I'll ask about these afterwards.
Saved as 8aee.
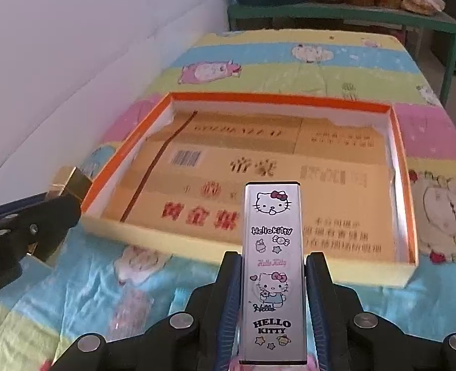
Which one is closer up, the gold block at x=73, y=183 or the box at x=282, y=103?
the gold block
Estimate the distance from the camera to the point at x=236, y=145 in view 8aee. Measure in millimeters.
about 354 millimetres
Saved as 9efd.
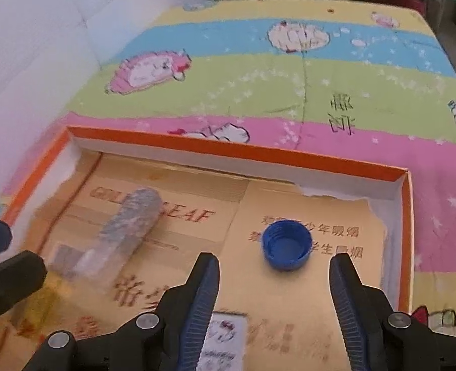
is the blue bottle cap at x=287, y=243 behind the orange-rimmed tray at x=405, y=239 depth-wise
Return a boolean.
true
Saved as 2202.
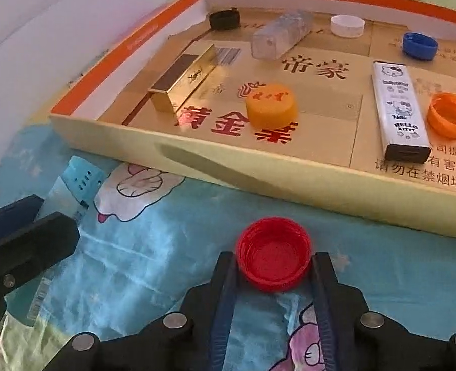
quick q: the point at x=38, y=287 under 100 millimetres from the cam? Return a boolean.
false
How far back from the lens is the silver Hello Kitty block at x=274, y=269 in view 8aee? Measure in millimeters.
about 116 millimetres
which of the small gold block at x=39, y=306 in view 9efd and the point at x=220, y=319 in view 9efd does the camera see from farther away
the small gold block at x=39, y=306 in view 9efd
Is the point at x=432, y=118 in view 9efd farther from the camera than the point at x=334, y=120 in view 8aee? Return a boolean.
false
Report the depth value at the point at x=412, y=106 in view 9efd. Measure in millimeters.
about 263 millimetres
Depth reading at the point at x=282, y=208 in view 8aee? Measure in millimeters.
about 130 millimetres
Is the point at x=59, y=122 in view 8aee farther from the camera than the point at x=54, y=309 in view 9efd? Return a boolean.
true
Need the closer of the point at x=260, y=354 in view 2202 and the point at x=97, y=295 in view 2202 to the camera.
the point at x=260, y=354 in view 2202
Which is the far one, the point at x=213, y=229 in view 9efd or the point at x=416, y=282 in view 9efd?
the point at x=213, y=229 in view 9efd
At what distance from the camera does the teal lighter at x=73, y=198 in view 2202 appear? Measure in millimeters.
about 128 millimetres
